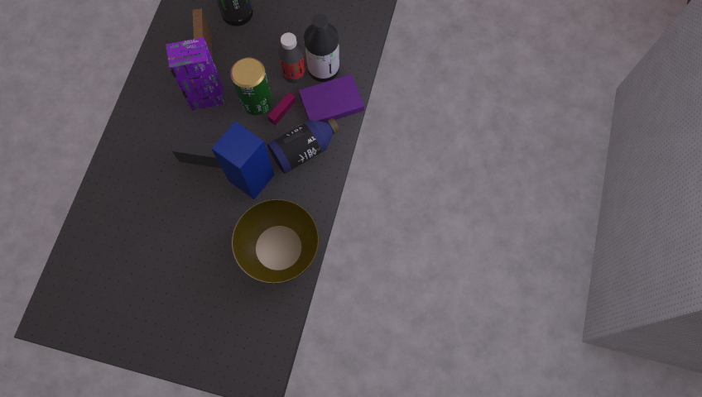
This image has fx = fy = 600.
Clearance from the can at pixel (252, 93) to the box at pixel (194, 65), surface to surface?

1.2 in

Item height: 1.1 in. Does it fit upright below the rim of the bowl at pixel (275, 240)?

yes

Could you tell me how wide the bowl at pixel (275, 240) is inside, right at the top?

6.1 in

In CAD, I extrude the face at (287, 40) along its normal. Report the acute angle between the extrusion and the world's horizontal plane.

89°

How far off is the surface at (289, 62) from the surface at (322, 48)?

3.1 in

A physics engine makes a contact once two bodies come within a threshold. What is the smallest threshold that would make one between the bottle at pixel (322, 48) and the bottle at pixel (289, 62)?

0.2 in

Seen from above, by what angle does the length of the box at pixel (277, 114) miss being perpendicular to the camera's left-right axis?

36°

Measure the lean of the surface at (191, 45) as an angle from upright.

90°

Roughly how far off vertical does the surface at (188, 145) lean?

90°

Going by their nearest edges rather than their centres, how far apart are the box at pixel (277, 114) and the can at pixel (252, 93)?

0.6 in

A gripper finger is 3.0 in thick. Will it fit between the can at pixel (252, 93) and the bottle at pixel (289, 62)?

no

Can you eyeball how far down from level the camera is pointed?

71°

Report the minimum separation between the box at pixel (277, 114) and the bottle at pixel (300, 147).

1.8 in

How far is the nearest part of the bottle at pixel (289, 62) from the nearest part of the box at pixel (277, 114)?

1.3 in

